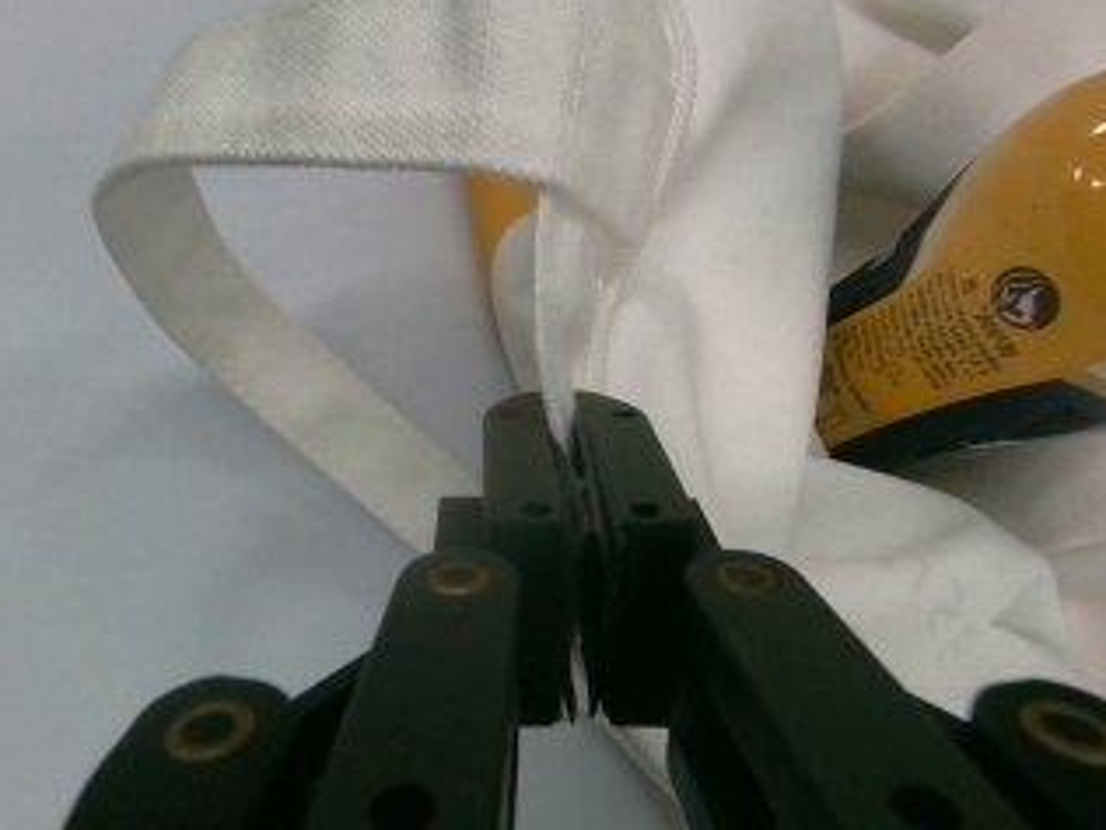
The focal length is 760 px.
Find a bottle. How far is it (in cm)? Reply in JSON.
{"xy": [1076, 288], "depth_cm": 11.8}
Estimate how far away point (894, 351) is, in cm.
15.4
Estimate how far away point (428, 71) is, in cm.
8.5
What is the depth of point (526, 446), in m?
0.10
